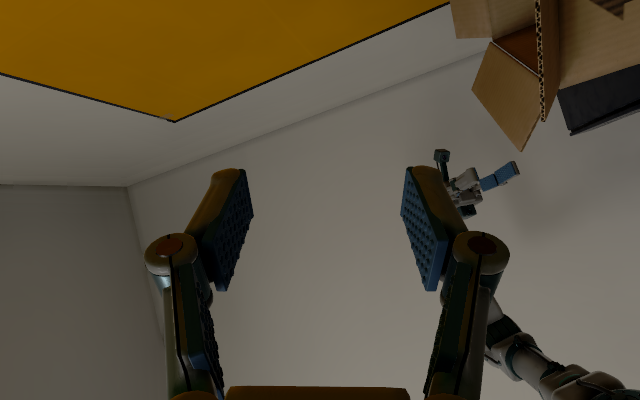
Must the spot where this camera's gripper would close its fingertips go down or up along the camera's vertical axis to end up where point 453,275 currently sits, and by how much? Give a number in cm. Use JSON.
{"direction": "down", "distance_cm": 1.8}

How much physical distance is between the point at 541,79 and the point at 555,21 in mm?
65

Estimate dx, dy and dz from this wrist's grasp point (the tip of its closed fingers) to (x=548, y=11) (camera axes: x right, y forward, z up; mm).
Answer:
(188, 147, 160)

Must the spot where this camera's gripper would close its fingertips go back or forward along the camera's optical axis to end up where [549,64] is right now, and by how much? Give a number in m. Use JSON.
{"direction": "forward", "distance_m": 0.167}

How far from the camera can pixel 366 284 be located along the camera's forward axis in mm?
1375

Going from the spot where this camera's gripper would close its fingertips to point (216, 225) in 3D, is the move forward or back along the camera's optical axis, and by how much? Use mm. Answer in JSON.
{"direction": "back", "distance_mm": 27}

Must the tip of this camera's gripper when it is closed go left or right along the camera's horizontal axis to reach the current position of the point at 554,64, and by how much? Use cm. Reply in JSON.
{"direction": "right", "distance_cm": 21.9}

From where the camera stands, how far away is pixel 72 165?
1256 mm

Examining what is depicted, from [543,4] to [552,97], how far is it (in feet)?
0.31

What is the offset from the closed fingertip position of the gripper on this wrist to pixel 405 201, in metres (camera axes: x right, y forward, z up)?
(0.032, 0.001, 0.002)

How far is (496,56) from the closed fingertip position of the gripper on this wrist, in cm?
49.7

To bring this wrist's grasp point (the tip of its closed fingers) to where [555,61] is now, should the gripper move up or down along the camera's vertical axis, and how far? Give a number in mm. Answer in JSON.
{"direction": "up", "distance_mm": 134}

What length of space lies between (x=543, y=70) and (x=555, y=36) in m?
0.06

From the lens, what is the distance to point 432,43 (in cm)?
104.9

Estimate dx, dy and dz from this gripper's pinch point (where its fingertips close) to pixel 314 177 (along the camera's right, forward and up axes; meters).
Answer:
(-0.025, 1.299, 0.097)

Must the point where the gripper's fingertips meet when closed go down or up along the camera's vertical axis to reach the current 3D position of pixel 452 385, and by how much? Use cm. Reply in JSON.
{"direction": "down", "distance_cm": 3.8}

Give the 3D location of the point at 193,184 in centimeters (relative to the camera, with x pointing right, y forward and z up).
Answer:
(-60.7, 163.1, 7.4)

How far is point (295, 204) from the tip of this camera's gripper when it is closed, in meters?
1.33

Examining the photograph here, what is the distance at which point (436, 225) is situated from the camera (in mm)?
106

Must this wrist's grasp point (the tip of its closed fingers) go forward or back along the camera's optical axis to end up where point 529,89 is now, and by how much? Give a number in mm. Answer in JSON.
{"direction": "forward", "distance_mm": 266}
